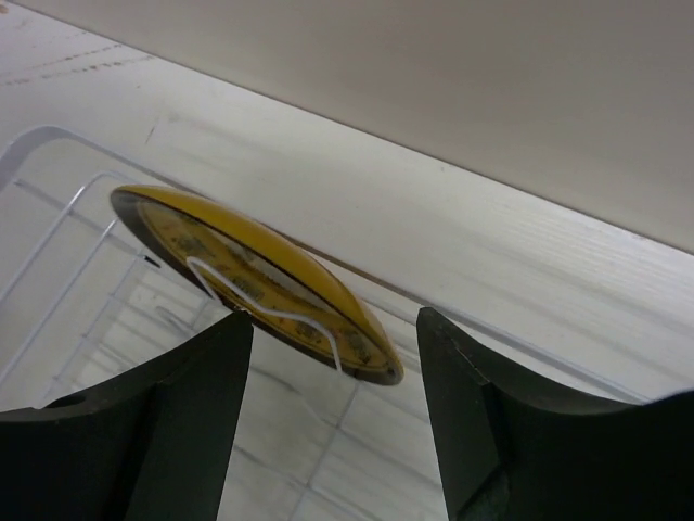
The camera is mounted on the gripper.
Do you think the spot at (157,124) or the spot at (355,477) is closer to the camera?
spot at (355,477)
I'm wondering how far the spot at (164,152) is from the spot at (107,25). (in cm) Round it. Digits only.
14
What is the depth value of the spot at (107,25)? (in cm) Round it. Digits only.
36
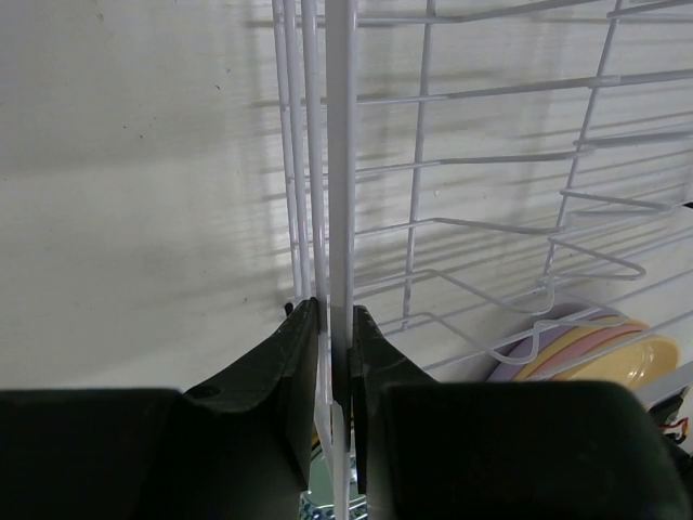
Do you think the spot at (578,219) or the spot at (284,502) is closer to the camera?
spot at (284,502)
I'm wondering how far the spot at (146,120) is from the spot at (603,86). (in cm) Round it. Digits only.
25
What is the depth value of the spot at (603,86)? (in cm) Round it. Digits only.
25
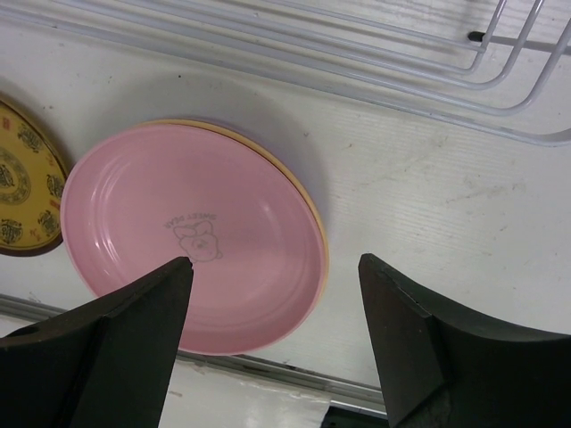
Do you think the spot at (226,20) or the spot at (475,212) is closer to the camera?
spot at (226,20)
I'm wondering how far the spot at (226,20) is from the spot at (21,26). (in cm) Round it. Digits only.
14
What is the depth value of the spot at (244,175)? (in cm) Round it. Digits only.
23
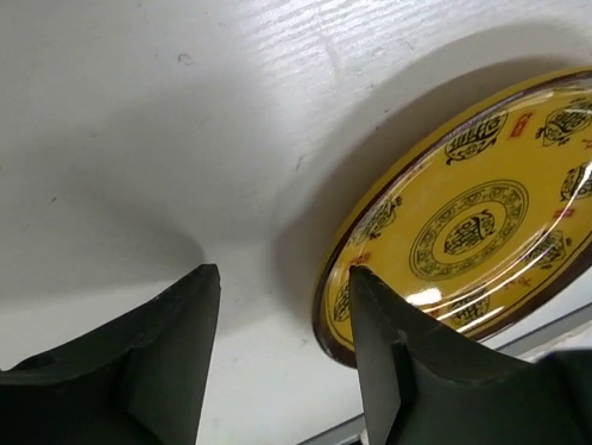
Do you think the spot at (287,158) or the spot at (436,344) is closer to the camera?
spot at (436,344)
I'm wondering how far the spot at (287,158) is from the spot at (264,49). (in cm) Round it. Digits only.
3
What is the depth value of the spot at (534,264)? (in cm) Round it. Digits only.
22
